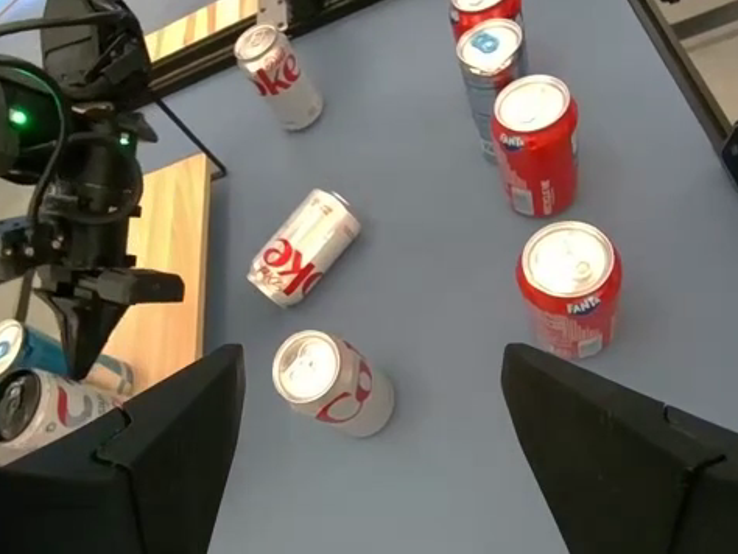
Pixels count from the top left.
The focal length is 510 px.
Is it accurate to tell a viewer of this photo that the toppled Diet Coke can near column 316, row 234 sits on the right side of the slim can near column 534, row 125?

no

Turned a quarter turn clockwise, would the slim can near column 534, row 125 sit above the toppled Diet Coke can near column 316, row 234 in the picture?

no

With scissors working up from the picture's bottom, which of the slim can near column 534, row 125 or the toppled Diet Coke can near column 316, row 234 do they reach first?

the toppled Diet Coke can

